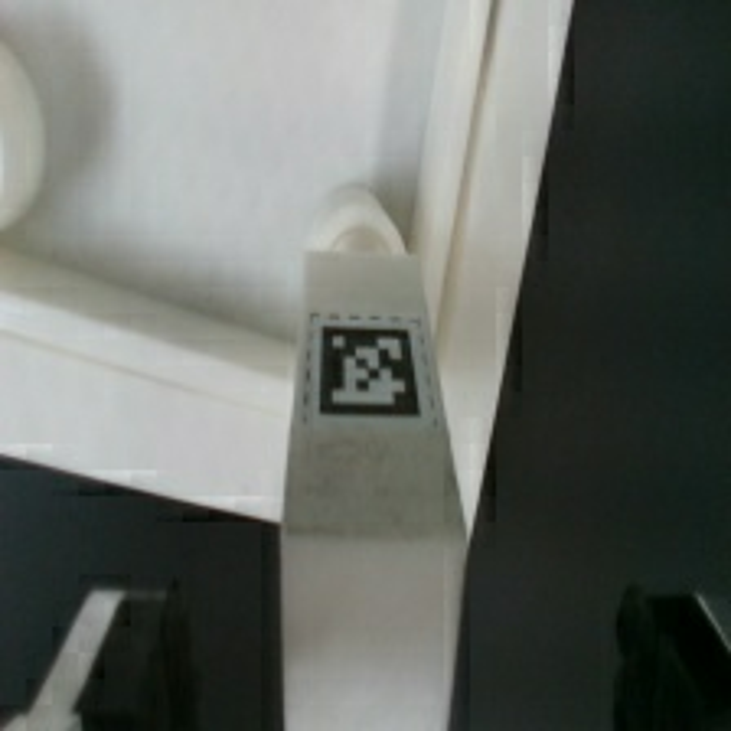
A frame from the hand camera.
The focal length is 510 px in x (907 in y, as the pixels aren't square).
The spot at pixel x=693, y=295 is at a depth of 207 mm.
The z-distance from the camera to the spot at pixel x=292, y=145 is 172 mm.
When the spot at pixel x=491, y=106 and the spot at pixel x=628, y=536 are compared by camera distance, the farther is the spot at pixel x=628, y=536.
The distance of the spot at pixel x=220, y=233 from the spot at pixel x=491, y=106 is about 90 mm.
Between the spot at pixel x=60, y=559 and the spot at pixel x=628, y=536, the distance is 224 mm.
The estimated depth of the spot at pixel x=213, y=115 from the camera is 166 mm.
